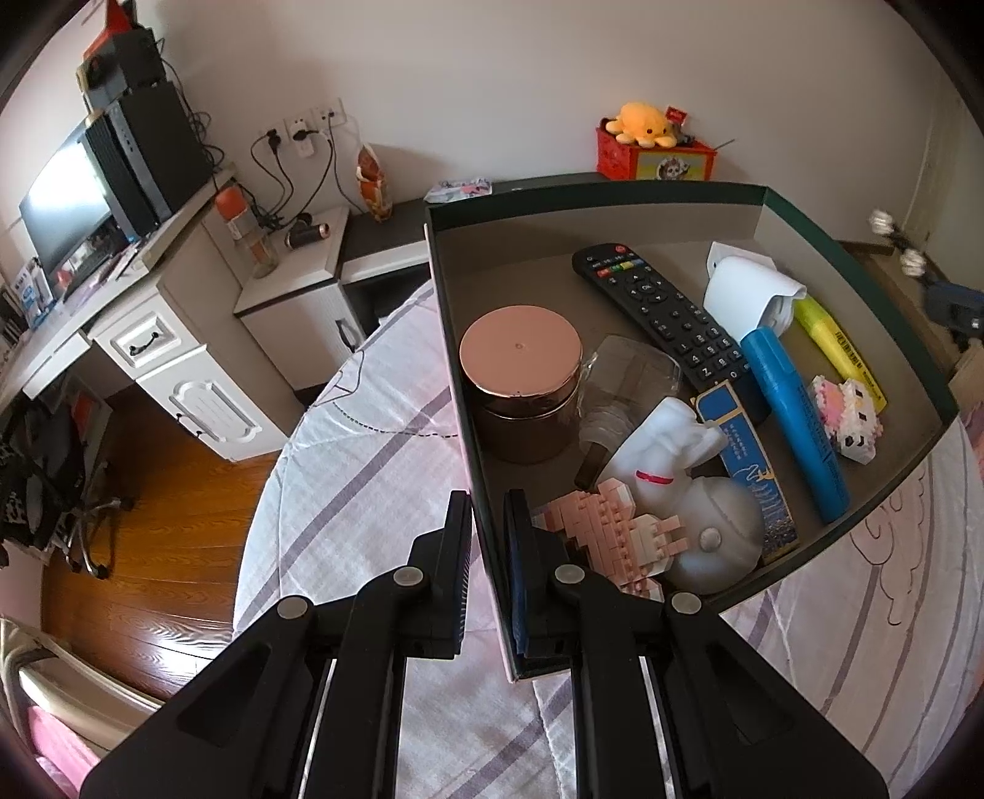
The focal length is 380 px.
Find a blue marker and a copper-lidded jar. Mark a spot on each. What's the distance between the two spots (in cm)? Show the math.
Blue marker: at (773, 370), depth ~ 13.7 cm
Copper-lidded jar: at (521, 353), depth ~ 13.1 cm
Difference across the image ~ 12.1 cm
Depth difference = 13.7 - 13.1 = 0.6 cm
Distance = sqrt(difference across the image**2 + depth difference**2) = sqrt(12.1**2 + 0.6**2) = 12.1 cm
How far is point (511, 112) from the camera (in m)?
0.847
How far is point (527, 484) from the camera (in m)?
0.153
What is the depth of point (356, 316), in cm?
90.2
